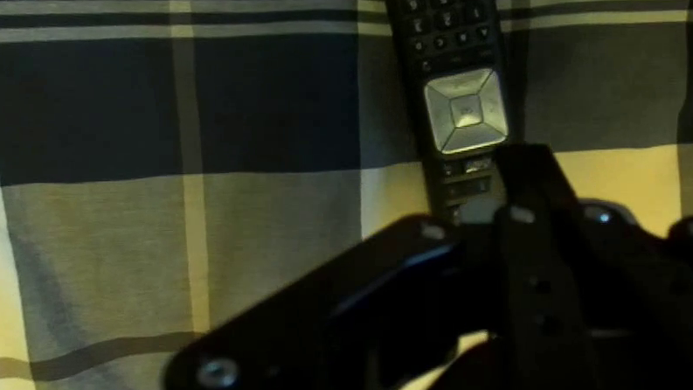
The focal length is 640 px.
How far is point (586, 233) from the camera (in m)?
0.121
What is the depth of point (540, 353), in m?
0.081
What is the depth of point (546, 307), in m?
0.092
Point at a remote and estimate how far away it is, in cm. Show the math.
Location: (445, 54)
Endpoints: (401, 69), (502, 46)
Size in the image = √((502 - 401)² + (69 - 46)²) = 104 px
Actual size ≈ 4.6 cm
Distance = focal length · actual size / size in the image = 640 · 4.6 / 104 = 28.3 cm
